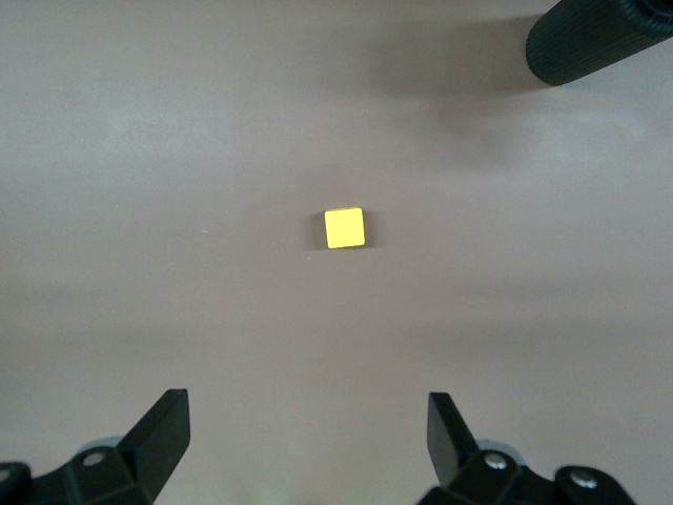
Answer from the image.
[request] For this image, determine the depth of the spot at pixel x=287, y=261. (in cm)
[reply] 59.9 centimetres
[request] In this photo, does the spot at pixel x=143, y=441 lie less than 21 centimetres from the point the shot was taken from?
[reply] yes
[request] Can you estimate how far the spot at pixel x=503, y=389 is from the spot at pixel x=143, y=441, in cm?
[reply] 62.9 centimetres
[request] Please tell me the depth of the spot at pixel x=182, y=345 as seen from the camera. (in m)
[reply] 0.621 metres
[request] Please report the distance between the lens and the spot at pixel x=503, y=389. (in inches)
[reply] 25.1 inches
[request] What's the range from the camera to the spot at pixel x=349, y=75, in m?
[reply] 0.554 metres
